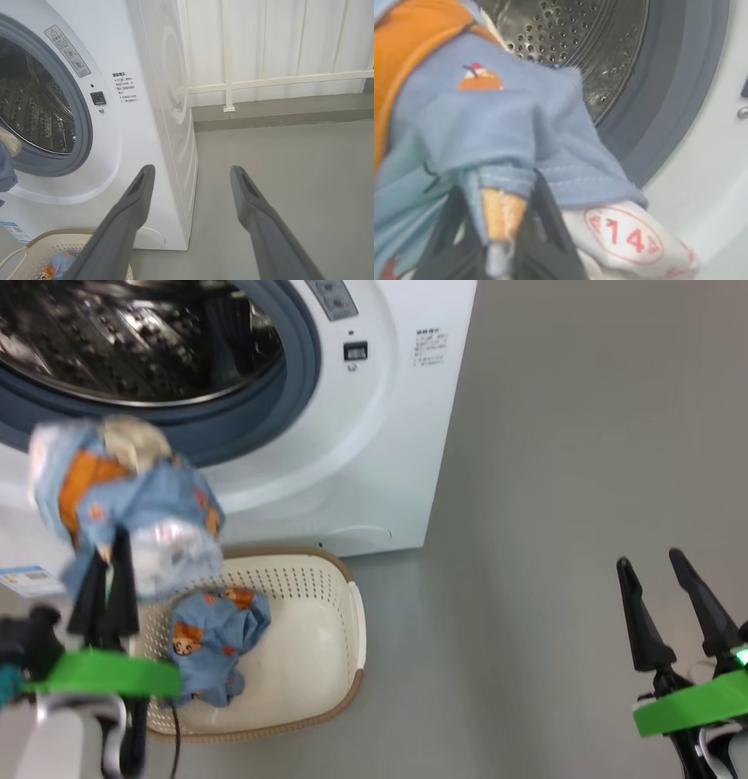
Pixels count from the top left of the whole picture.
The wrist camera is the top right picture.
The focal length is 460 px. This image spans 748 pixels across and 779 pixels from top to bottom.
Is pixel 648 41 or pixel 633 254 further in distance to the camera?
pixel 648 41

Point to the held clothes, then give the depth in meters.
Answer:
(436,146), 0.088 meters

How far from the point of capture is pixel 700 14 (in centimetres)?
27.6

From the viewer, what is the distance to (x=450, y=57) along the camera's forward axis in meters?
0.100

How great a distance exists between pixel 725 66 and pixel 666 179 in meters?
0.086

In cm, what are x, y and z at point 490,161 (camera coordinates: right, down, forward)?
(-1.3, 0.4, 8.5)

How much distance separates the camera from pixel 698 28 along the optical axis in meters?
0.280

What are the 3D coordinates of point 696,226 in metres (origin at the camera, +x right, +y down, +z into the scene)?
(0.099, 0.064, 0.356)

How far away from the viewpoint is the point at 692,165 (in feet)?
1.095

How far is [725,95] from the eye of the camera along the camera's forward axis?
1.019 feet

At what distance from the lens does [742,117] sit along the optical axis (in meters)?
0.321

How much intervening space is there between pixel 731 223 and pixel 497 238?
301 millimetres

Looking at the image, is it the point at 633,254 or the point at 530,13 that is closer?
the point at 633,254

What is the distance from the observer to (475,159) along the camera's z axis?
0.273ft

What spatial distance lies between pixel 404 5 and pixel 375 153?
0.118 ft

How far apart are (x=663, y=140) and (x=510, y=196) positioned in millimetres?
240

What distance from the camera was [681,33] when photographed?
28.3 cm
